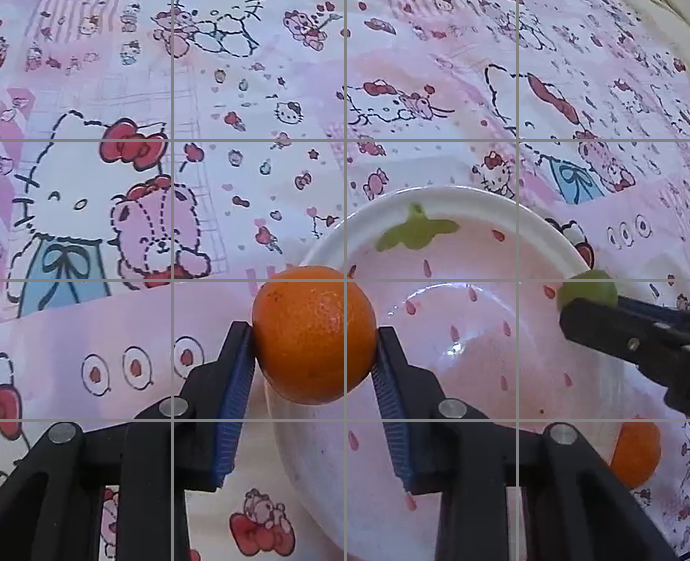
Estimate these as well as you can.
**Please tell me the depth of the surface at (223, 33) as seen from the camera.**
9.2 inches.

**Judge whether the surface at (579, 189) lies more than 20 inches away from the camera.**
no

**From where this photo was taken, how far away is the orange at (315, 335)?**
That's 3.9 inches.

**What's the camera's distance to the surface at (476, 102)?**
Maybe 9.5 inches.

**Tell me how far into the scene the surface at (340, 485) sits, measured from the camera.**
Approximately 5.6 inches.

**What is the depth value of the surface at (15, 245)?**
5.4 inches or so.

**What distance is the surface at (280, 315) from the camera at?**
Roughly 4.0 inches.

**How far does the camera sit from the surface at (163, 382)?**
The depth is 5.6 inches.

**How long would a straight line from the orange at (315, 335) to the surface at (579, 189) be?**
About 9.1 inches.

